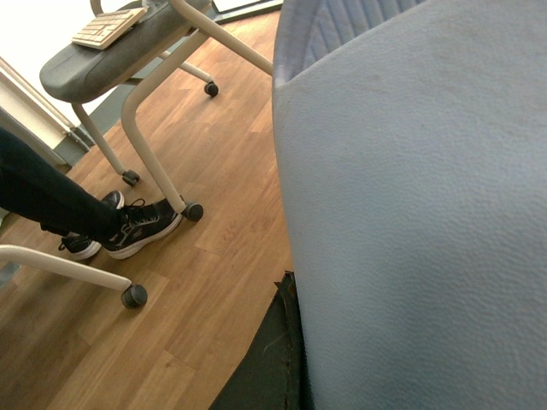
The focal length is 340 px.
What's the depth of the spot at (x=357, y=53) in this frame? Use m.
0.066
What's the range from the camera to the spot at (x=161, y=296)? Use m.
0.882
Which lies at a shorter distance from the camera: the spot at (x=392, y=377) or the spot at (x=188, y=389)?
spot at (x=392, y=377)
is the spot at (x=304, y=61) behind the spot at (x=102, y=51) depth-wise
No
